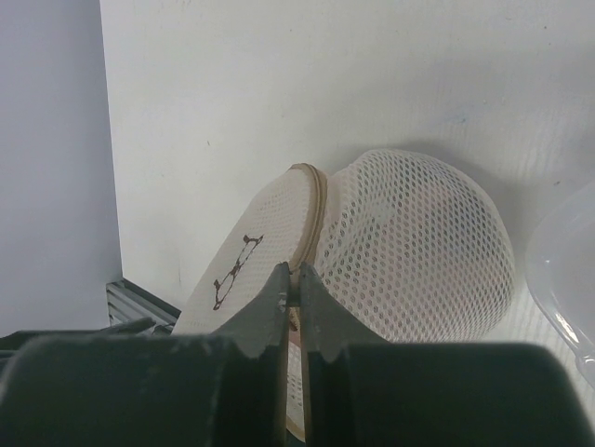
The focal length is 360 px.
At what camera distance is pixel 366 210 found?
0.654ft

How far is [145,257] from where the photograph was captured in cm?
63.3

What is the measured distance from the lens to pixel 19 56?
2.024 ft

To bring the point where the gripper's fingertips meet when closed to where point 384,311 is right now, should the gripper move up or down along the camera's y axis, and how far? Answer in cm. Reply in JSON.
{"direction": "down", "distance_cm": 2.7}

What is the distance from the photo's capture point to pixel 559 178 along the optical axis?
0.25 m

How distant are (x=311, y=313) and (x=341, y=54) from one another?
12.21 inches

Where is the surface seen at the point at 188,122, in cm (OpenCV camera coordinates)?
(-15.1, -14.1, 49.6)

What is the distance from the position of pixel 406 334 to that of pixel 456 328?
0.04 meters

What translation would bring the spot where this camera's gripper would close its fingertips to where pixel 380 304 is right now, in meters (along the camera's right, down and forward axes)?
(0.044, 0.023, 0.038)

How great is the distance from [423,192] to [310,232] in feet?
0.30

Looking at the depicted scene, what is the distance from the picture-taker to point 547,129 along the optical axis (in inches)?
9.94

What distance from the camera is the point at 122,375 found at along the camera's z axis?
32 millimetres

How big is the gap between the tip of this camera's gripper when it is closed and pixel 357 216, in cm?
6.0

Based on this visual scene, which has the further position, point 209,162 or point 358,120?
point 209,162

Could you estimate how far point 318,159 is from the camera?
1.223 feet

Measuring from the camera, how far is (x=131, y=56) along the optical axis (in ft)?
1.87

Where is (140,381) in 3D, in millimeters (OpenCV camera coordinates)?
(-14, 14, 32)

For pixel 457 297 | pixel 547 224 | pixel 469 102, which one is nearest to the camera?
pixel 547 224

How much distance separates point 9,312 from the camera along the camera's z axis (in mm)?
667

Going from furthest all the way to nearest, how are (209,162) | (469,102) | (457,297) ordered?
(209,162) → (469,102) → (457,297)

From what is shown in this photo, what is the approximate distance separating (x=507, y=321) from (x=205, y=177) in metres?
0.38

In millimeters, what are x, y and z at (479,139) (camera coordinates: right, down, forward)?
(138, -66, 277)

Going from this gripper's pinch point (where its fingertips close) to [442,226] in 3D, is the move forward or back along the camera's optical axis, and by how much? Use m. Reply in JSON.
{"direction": "forward", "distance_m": 0.068}

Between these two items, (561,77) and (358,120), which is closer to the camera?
(561,77)

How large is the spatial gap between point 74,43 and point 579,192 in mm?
810

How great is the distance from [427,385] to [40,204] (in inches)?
32.17

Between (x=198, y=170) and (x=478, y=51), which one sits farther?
(x=198, y=170)
